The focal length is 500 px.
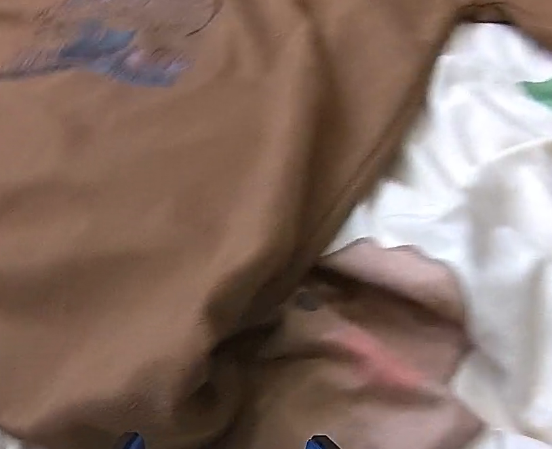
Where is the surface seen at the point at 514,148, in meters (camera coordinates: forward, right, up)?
(0.260, 0.134, 0.048)

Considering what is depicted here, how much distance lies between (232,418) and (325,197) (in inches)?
4.64

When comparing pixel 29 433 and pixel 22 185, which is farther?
pixel 22 185

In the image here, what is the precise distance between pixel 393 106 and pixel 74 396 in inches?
9.53

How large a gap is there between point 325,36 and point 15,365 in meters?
0.302

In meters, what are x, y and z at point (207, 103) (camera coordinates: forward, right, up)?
(0.335, -0.045, 0.084)

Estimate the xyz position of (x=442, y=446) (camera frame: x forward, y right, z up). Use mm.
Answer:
(179, 69, -86)

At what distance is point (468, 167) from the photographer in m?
0.268

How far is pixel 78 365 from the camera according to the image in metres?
0.232

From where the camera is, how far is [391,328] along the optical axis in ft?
0.735

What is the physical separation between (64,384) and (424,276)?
180 millimetres

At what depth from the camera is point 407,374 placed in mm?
196

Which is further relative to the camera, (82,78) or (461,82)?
(82,78)

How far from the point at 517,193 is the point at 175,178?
19.1 cm

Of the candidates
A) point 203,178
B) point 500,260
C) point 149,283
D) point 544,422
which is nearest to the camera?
point 544,422

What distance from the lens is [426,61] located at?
0.316 meters

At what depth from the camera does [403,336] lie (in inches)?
8.68

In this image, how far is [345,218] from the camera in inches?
9.73

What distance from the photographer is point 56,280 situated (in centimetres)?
26.3

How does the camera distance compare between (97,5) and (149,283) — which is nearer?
(149,283)

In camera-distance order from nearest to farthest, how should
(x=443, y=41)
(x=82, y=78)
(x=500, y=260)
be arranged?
(x=500, y=260)
(x=443, y=41)
(x=82, y=78)

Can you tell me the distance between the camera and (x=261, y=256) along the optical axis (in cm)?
21.0

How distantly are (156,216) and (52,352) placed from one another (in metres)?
0.094
